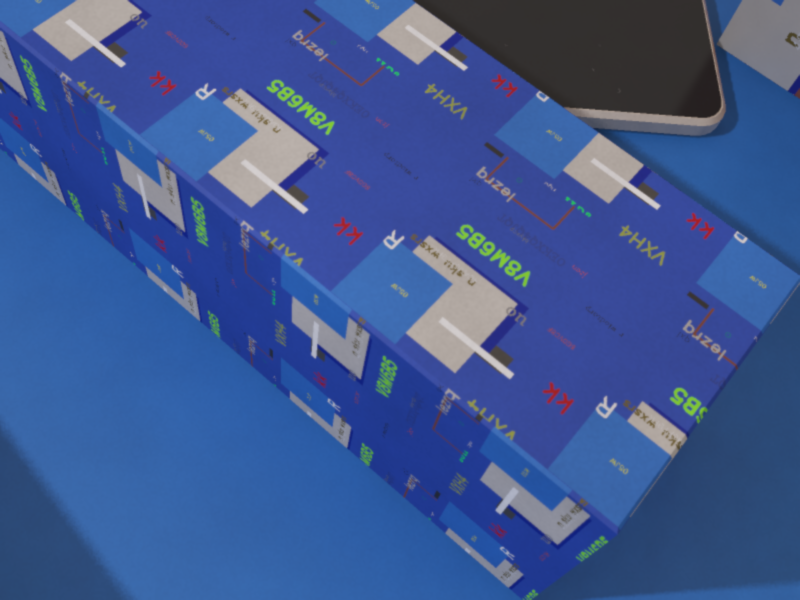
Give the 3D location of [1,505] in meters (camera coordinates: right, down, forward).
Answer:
(-0.097, 0.050, 0.229)

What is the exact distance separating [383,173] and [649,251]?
0.06 m

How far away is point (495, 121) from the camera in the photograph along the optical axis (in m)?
0.21

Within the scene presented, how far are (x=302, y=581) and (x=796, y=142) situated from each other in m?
0.21

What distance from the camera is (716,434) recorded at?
259 millimetres

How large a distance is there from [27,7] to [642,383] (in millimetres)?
154

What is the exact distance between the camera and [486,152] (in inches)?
8.03

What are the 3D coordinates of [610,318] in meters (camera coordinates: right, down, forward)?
(0.042, 0.004, 0.189)

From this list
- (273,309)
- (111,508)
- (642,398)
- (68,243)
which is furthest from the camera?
(68,243)

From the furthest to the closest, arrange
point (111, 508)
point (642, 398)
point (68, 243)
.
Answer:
1. point (68, 243)
2. point (111, 508)
3. point (642, 398)

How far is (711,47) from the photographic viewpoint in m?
0.32

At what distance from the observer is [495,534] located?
213 mm

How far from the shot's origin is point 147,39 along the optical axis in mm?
208

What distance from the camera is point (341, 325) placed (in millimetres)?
190

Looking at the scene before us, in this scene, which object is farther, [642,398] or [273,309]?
[273,309]

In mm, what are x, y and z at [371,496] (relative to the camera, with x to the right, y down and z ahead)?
(-7, 50, 240)

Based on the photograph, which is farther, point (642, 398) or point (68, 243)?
point (68, 243)

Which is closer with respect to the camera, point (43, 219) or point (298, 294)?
point (298, 294)

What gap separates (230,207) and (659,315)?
0.09m

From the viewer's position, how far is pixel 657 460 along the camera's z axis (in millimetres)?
176

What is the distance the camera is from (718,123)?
30.5cm

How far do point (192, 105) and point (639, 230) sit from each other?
9.9cm

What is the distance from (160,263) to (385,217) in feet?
0.26
